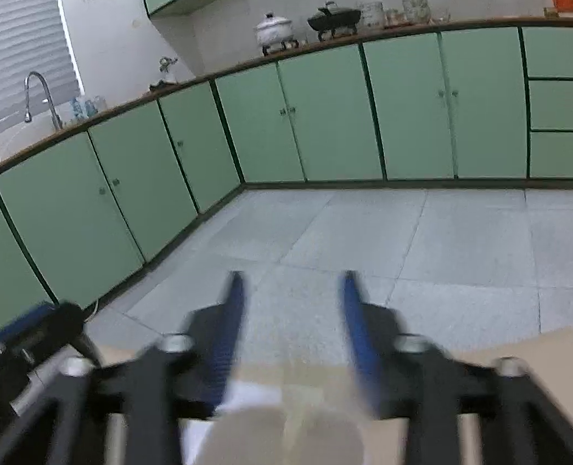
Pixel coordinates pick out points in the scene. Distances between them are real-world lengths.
Euclidean pixel (x=206, y=68)–pixel (x=282, y=311):
215 cm
camera depth of pixel (x=206, y=68):
244 cm
pixel (x=207, y=126) camera depth:
187 cm
